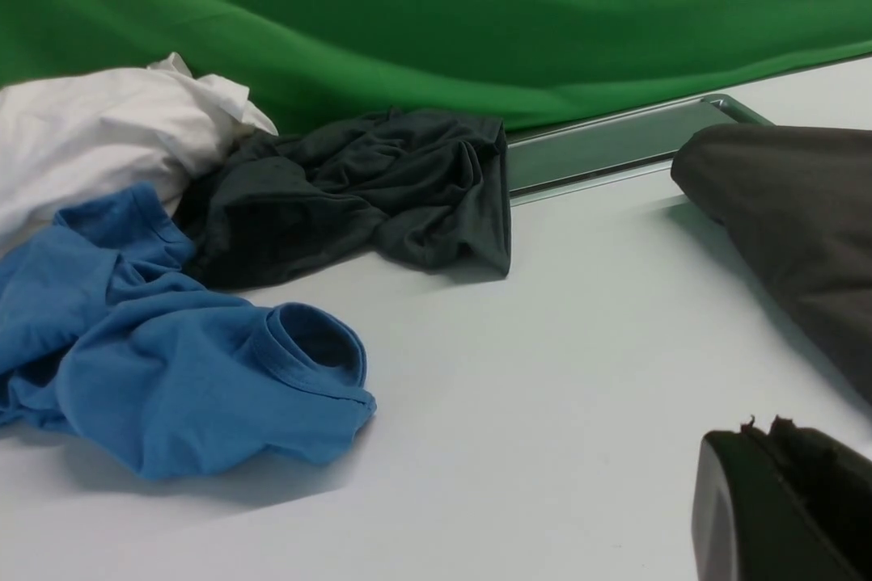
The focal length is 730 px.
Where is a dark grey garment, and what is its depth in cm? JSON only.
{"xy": [350, 199], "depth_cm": 50.7}
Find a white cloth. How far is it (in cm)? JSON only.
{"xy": [77, 137], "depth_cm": 47.1}
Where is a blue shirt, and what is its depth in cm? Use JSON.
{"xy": [164, 355], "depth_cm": 36.3}
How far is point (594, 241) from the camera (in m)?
0.48
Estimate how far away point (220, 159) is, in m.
0.53
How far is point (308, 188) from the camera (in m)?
0.49
